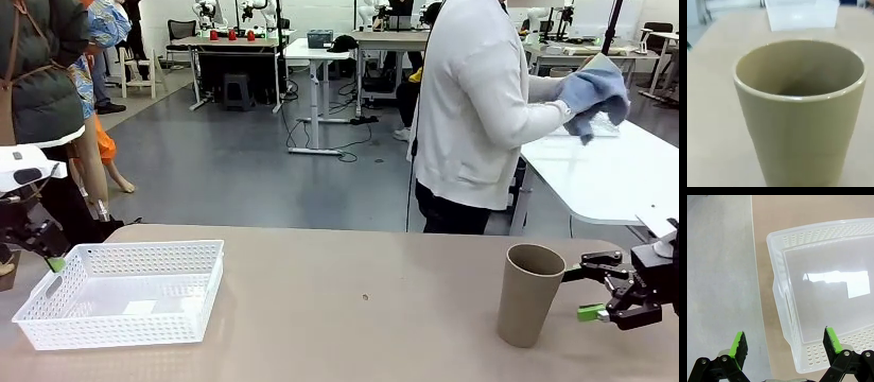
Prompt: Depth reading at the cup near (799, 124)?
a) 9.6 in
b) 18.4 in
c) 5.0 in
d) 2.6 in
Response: c)

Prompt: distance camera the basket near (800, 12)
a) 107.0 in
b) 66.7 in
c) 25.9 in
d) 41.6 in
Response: c)

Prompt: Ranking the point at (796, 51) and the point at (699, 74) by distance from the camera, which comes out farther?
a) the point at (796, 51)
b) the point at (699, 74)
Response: b)

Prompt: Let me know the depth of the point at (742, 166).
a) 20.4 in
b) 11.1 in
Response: b)

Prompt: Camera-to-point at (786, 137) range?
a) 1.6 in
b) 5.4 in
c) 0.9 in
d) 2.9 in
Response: b)

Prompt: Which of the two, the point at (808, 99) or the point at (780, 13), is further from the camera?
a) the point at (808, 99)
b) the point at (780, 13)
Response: b)

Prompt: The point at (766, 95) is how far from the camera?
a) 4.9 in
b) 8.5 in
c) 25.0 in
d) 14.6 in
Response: a)

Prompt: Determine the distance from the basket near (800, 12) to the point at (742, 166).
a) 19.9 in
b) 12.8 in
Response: a)

